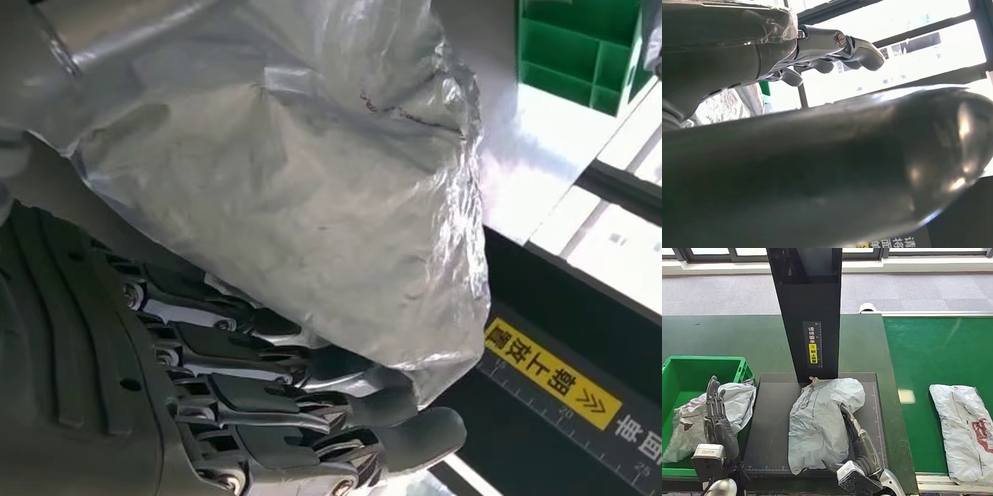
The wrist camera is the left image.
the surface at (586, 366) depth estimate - 0.30 meters.
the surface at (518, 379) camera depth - 0.30 meters.
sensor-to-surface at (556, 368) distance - 0.30 meters.
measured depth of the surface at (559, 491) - 0.27 meters.
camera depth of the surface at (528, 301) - 0.33 meters.
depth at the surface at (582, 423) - 0.28 meters.
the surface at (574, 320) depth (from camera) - 0.31 meters.
